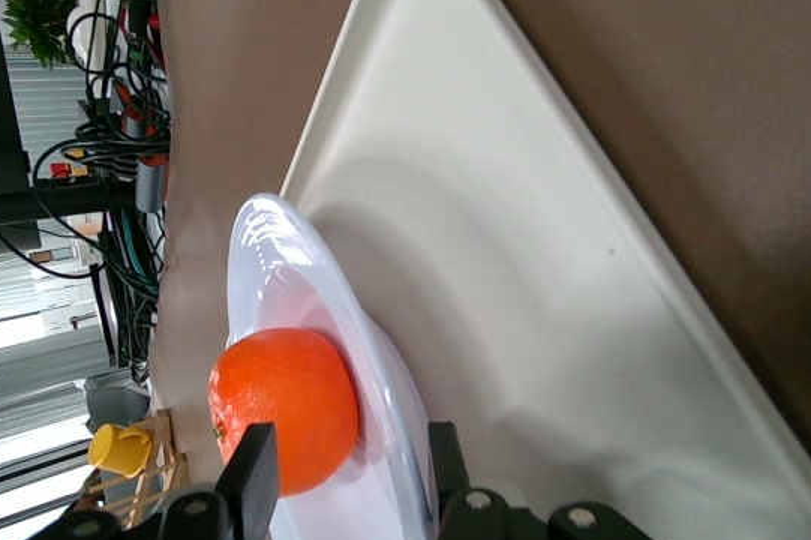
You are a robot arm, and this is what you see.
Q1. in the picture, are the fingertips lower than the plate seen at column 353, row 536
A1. no

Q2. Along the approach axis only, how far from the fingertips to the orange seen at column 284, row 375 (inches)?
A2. about 2.1 inches

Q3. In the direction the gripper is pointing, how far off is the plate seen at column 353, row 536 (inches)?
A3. about 3.6 inches

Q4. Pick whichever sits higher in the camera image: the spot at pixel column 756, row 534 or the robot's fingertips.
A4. the robot's fingertips

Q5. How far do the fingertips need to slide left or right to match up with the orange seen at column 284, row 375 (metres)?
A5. left: 0.028 metres

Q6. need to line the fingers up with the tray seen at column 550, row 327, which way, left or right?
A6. right

